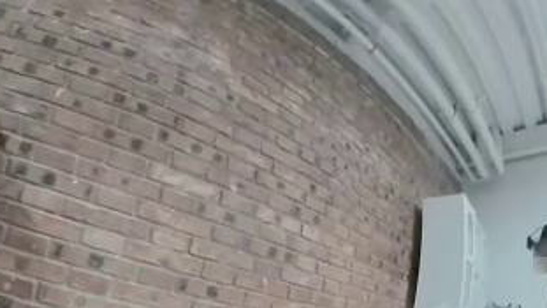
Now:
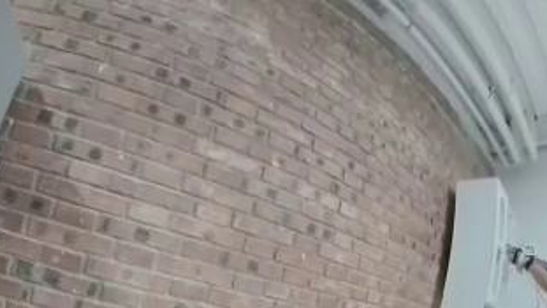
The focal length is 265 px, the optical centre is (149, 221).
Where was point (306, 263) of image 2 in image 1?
[268, 287]
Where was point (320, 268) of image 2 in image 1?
[283, 291]
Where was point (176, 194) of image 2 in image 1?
[131, 219]
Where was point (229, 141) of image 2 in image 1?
[186, 166]
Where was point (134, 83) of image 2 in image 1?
[91, 108]
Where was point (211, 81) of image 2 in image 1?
[169, 107]
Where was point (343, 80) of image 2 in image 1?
[305, 104]
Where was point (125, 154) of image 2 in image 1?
[79, 179]
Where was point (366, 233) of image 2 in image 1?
[330, 254]
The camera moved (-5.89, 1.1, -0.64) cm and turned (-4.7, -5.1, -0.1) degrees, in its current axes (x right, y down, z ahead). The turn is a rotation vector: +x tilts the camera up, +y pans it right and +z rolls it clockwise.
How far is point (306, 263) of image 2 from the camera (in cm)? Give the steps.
In image 1: (268, 287)
Lens distortion: too large to triangulate
Depth by eye ≈ 80.4 cm
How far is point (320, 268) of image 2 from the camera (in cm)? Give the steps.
In image 1: (283, 291)
Lens distortion: too large to triangulate
Depth by eye ≈ 81.7 cm
